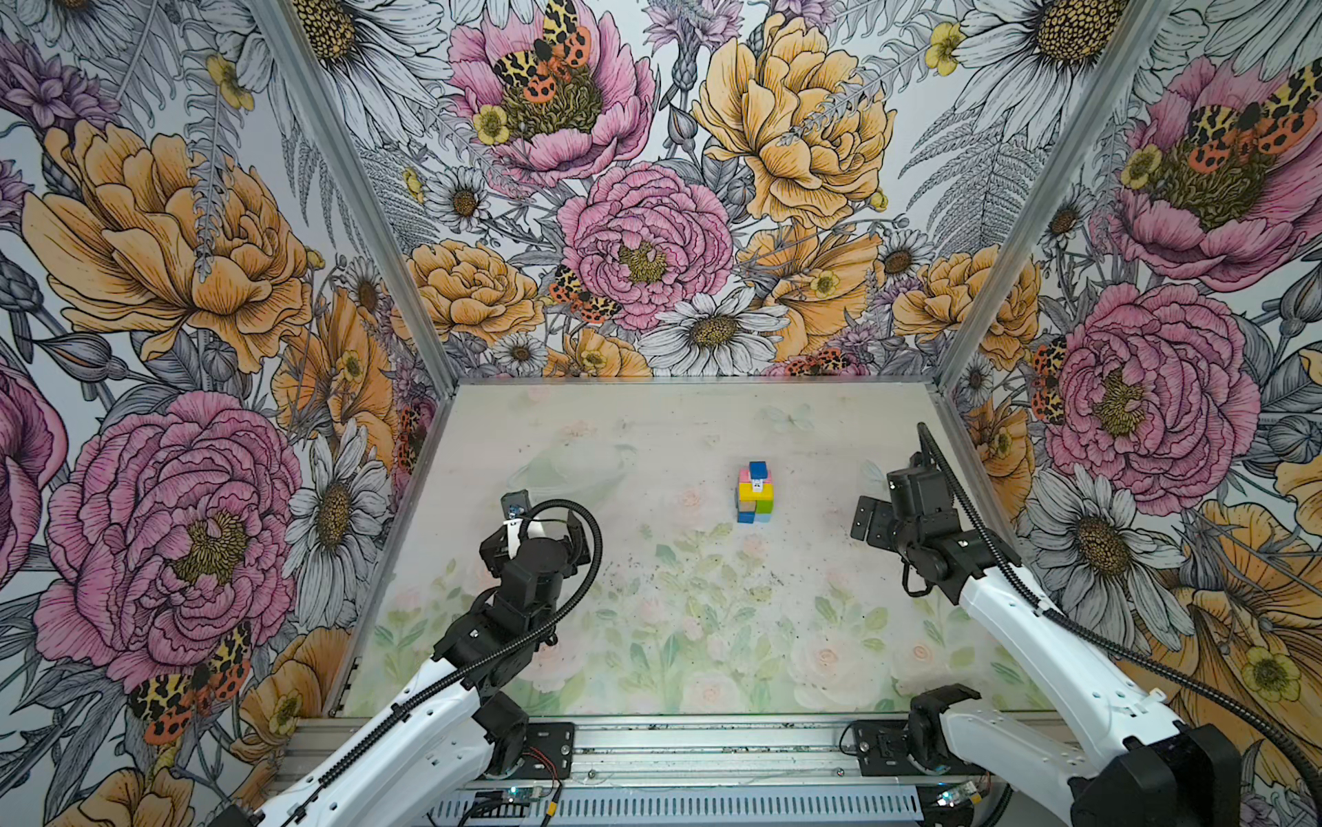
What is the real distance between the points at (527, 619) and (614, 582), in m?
0.349
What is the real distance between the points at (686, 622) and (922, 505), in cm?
44.3
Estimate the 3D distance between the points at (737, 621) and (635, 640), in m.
0.172
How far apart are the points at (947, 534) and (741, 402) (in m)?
0.648
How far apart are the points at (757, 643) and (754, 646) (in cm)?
1.0
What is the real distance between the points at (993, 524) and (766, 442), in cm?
46.4
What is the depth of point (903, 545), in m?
0.662
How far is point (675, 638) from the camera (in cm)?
86.3
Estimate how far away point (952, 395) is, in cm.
126.7
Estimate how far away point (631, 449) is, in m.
1.114
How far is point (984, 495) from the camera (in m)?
1.094
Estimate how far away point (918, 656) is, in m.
0.846
